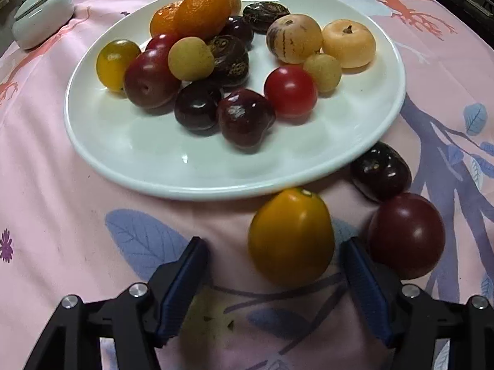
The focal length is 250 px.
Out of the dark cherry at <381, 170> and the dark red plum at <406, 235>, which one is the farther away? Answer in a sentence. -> Of the dark cherry at <381, 170> and the dark red plum at <406, 235>, the one farther from the camera is the dark cherry.
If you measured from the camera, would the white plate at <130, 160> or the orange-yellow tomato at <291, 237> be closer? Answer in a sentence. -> Looking at the white plate at <130, 160> and the orange-yellow tomato at <291, 237>, the camera sits closer to the orange-yellow tomato.
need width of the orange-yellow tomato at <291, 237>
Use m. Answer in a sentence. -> The estimated width of the orange-yellow tomato at <291, 237> is 0.038 m.
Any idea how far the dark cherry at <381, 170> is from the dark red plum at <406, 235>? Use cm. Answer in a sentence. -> In the real scene, the dark cherry at <381, 170> and the dark red plum at <406, 235> are separated by 3.7 cm, point to point.
